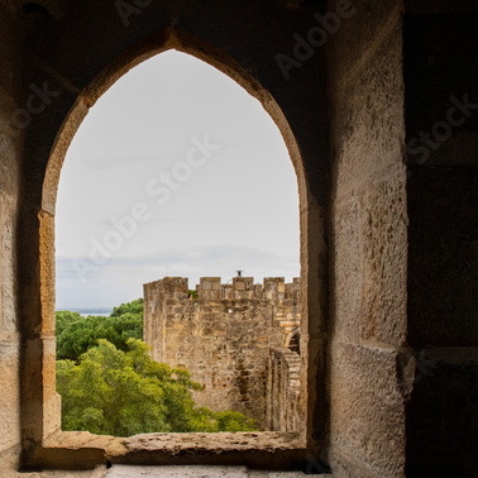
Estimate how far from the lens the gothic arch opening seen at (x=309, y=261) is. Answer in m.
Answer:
~2.434 meters
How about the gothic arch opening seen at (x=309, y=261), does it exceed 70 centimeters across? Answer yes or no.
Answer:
yes
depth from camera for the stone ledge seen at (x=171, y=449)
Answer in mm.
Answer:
~2467 millimeters
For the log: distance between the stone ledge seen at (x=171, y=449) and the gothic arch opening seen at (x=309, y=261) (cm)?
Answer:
~82.9 centimeters
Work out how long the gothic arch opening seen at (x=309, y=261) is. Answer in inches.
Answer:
~57.0 inches
